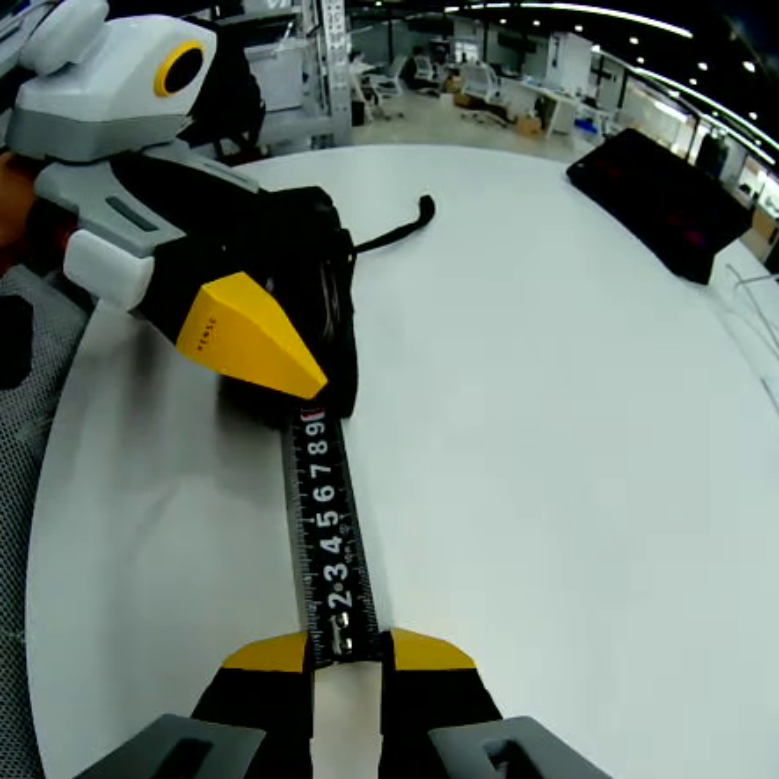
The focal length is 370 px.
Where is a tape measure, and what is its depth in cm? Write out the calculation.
Pixel: (327, 544)
Edge pixels: (292, 543), (360, 530)
Apparent span = sqrt((360 - 292)^2 + (543 - 530)^2) = 69 px
Physical span ≈ 2.3 cm
Depth = focal length * physical span / apparent span = 370 * 2.3 / 69 = 12.3 cm
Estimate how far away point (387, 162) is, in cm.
33.1
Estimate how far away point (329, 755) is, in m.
0.10
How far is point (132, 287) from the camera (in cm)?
9.7
